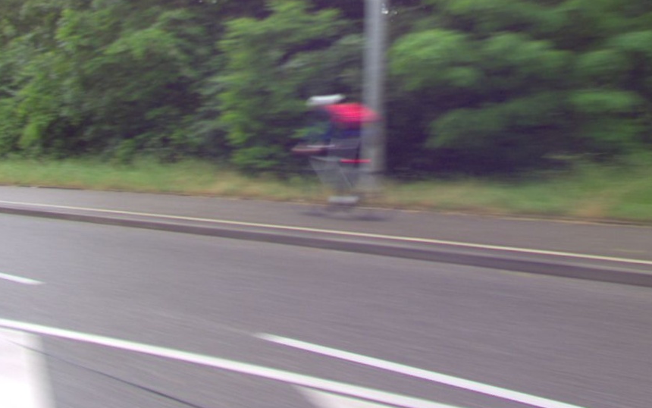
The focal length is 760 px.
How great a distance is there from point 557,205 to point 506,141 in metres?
3.32

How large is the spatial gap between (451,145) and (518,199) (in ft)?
5.64

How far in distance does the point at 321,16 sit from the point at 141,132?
25.1 ft

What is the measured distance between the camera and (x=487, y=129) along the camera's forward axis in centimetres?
1173

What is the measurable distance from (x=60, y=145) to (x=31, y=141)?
838 mm

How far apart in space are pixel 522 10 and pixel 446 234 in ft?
12.7

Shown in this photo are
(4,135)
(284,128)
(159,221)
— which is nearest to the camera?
(159,221)

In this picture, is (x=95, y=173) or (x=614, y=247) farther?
(x=95, y=173)

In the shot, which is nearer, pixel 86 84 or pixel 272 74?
pixel 272 74

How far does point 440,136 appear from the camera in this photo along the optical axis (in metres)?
11.9

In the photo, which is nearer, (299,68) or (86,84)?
(299,68)

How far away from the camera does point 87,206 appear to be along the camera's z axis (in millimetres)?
13828

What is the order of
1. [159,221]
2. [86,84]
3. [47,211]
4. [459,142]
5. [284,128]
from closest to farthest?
[159,221], [459,142], [47,211], [284,128], [86,84]

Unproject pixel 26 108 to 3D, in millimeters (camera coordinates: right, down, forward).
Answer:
(-8646, -2669, 21461)

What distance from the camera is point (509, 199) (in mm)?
10947

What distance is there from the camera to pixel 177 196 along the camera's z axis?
49.0 ft

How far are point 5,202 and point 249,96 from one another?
17.8 ft

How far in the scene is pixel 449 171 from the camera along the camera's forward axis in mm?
15312

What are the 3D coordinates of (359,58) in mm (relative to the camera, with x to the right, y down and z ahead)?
(644, -2693, 14181)

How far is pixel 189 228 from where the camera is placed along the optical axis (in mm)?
10325

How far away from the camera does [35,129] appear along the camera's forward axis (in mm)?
21162

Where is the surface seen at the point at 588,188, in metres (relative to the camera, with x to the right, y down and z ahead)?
(3.61, -0.22, 10.53)

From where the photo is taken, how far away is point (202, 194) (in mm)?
14735
